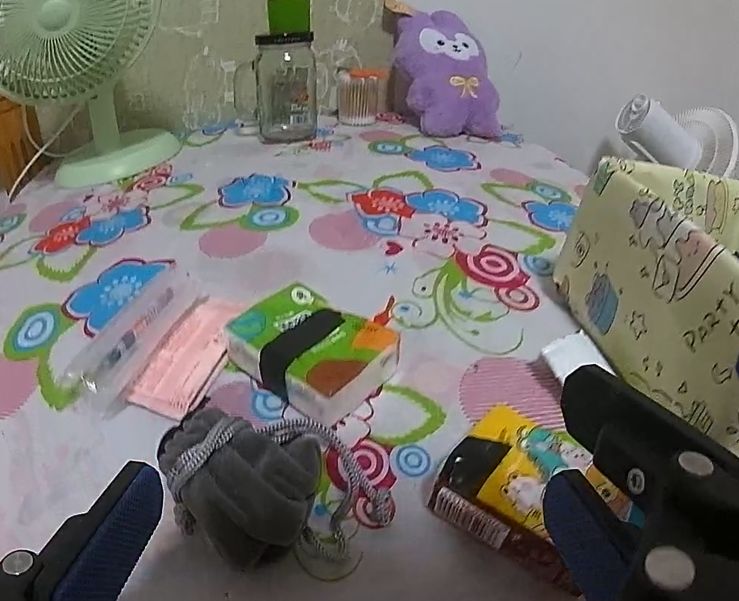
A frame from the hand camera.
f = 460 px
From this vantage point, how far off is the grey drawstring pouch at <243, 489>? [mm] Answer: ~142 mm
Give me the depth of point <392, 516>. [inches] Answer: ~6.6 in
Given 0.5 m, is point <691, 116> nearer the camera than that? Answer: no
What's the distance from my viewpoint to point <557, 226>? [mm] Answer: ~383 mm
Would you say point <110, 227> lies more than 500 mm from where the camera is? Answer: no
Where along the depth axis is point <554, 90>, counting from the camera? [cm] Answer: ~75.2 cm
